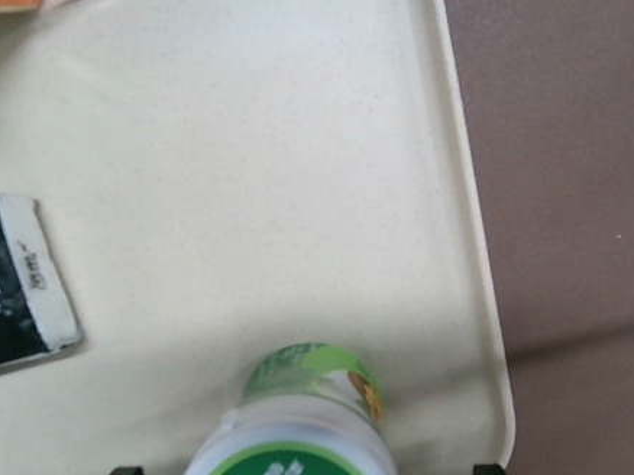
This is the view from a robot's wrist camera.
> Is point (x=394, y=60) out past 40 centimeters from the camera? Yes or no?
no
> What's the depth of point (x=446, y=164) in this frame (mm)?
Estimated at 198 millimeters.
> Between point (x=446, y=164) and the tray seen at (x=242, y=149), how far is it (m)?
Just about 0.073 meters.
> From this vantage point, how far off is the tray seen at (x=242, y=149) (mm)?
It's about 203 millimeters away.
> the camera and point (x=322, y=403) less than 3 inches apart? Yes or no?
no
